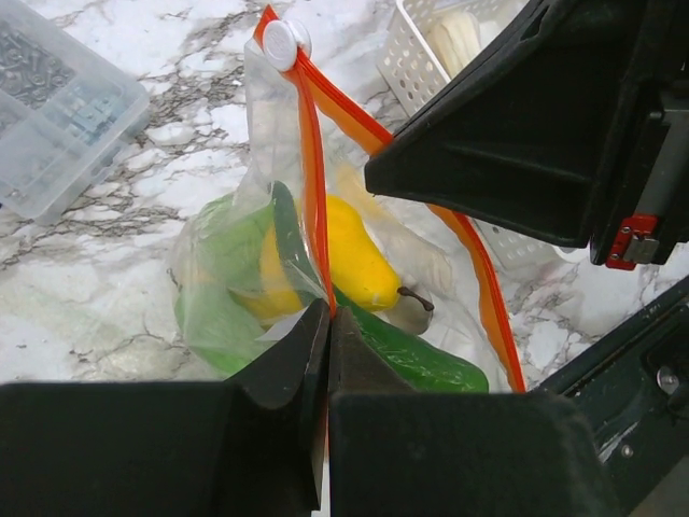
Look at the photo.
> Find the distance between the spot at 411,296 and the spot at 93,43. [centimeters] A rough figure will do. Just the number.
37
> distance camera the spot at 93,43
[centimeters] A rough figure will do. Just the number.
37
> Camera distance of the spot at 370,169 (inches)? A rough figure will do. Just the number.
6
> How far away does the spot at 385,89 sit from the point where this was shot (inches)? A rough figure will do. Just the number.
18
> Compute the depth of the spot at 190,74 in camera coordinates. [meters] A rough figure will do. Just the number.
0.39
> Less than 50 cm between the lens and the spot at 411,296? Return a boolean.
true
